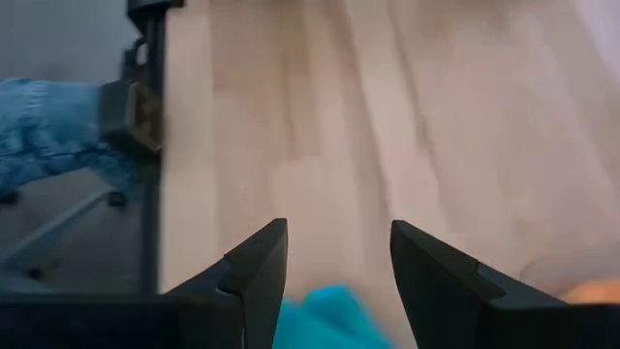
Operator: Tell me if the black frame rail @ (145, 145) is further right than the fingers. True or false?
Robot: False.
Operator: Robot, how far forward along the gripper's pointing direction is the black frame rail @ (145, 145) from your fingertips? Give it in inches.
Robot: 5.7
